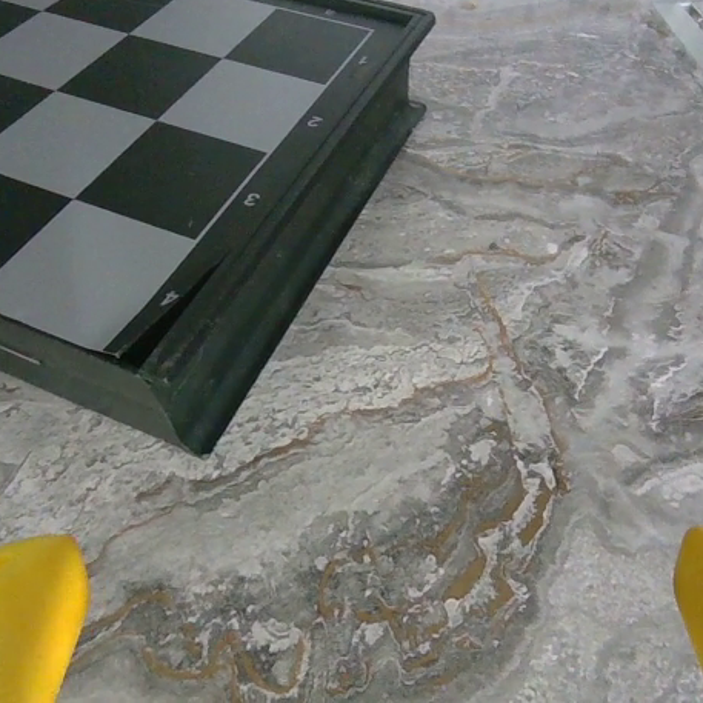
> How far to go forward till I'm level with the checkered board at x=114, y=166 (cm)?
11.0
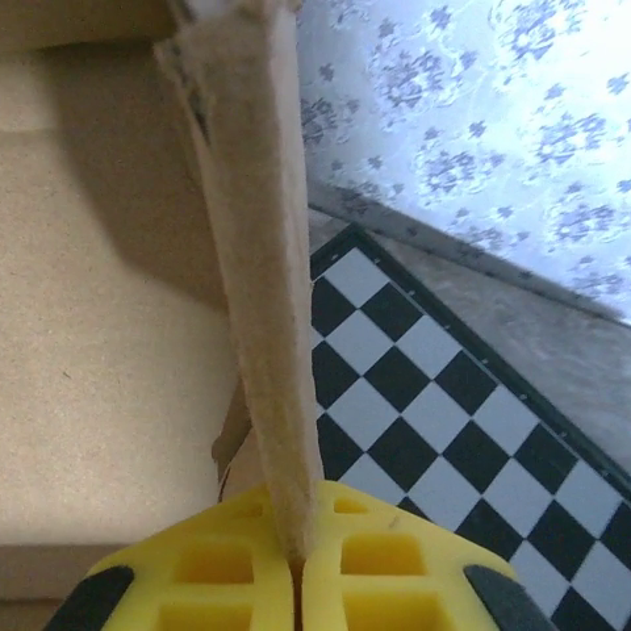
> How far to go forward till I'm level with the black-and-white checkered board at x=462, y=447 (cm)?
22.8
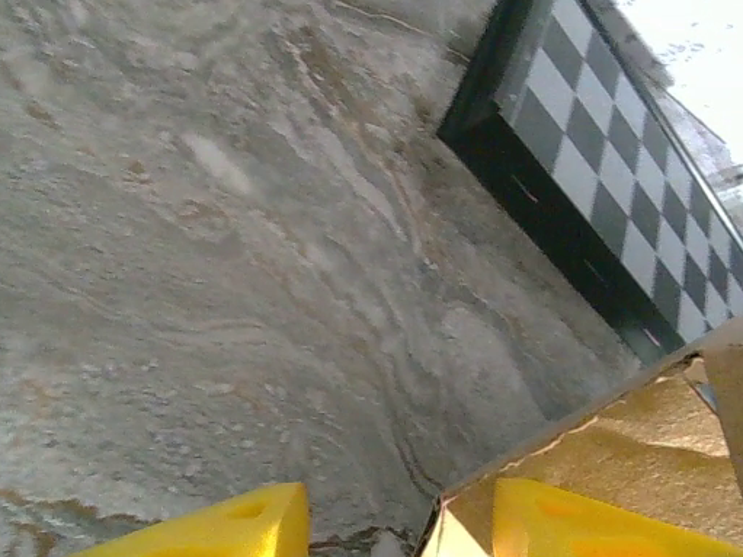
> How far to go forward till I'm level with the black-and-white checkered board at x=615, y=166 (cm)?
31.8
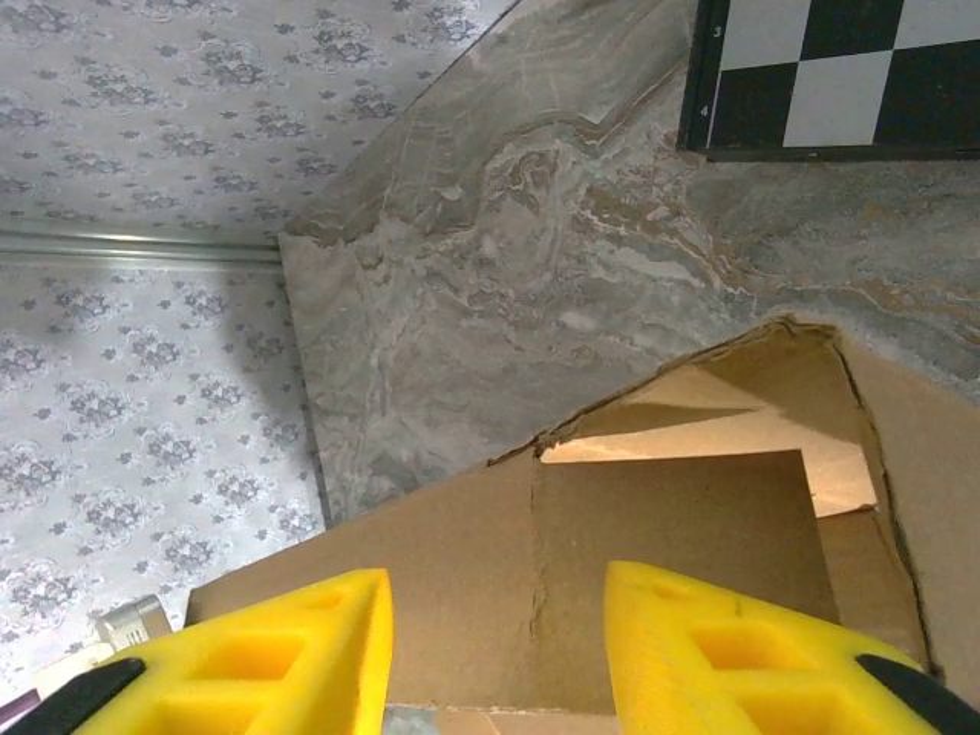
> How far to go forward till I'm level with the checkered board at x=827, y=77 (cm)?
24.2
